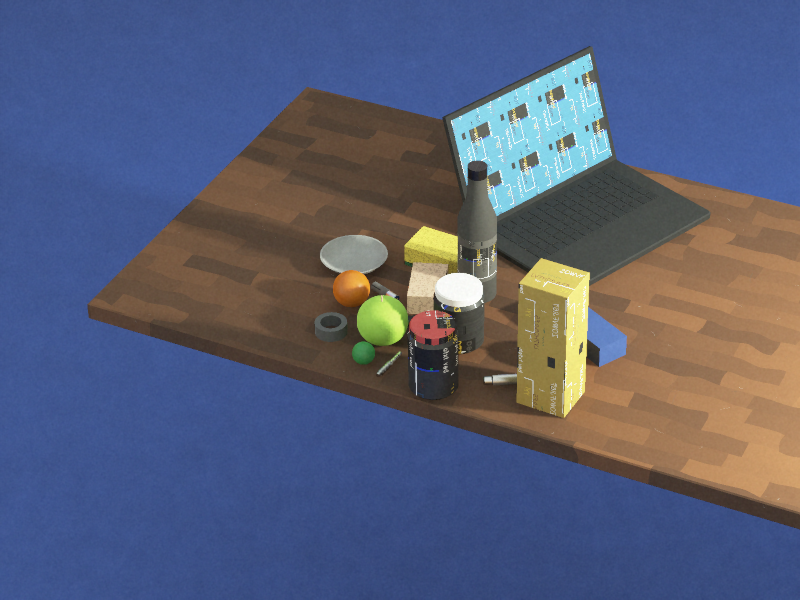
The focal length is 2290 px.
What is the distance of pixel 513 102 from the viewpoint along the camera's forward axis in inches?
143.05

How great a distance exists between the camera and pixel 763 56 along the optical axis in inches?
225.54

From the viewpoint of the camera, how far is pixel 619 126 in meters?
5.473

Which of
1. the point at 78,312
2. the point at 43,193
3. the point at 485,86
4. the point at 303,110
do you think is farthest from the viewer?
the point at 485,86

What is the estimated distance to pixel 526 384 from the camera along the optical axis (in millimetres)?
3265

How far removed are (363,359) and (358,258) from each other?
27.9 centimetres

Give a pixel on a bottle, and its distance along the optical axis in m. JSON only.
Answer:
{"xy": [478, 231], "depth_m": 3.412}

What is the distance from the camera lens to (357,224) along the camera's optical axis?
3.670m

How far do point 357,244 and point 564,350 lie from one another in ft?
1.752

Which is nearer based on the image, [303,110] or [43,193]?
[303,110]

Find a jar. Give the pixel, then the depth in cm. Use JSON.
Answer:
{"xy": [433, 355], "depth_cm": 324.8}

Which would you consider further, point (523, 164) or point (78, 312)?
point (78, 312)

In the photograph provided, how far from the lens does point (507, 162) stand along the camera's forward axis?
364.4 centimetres

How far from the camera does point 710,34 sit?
5.823 m

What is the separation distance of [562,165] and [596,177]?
6.7 cm

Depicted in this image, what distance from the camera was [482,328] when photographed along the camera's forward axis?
3.382 m

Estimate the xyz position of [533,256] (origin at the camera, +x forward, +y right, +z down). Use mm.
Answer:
(3569, 208, -68)

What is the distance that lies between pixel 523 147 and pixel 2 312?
1.653 metres

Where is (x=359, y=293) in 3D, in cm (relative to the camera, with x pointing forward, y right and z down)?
(345.6, -6.1, -1.0)
